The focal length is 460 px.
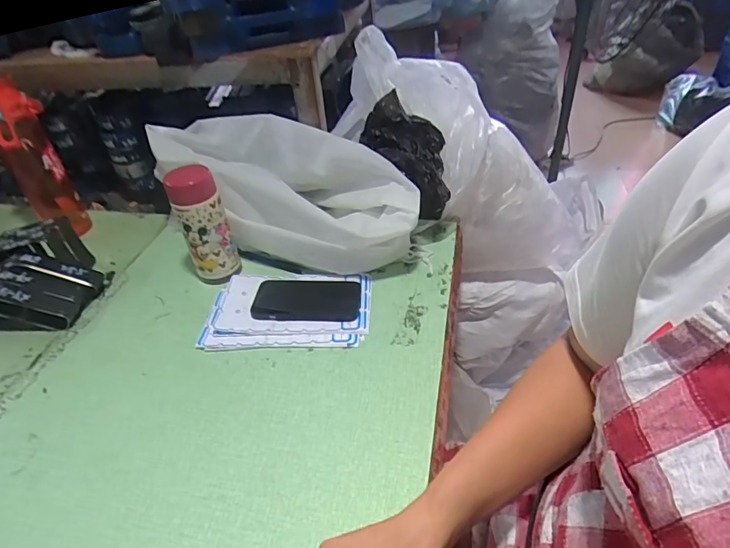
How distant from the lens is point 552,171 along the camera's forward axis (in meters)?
2.04

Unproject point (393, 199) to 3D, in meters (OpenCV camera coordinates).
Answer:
(0.040, -0.103, 0.647)

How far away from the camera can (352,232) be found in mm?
628

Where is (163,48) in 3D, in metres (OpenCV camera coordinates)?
(-0.292, -0.326, 0.673)

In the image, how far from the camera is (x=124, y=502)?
44.9 centimetres

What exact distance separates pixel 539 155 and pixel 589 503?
2.17 metres

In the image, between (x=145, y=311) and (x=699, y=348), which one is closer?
(x=699, y=348)

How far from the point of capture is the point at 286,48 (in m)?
0.66

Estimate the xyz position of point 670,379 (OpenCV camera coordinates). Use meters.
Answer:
(0.144, 0.050, 0.219)

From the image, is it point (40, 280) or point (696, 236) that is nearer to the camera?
point (696, 236)

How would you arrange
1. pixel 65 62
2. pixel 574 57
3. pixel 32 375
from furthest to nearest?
pixel 574 57
pixel 65 62
pixel 32 375

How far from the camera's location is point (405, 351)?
56.8cm

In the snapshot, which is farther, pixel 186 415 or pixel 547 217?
pixel 547 217

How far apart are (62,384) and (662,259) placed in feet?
2.09

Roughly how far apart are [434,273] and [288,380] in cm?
26.6

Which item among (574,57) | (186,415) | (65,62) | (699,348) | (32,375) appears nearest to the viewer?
(699,348)

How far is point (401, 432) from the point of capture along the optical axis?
48.5 cm

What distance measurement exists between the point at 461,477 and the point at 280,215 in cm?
42.4

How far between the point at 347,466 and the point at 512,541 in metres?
0.16

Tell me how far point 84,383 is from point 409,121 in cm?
57.7

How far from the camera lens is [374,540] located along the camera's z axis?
1.070ft

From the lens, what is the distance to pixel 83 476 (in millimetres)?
473

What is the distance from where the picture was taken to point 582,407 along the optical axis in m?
0.39
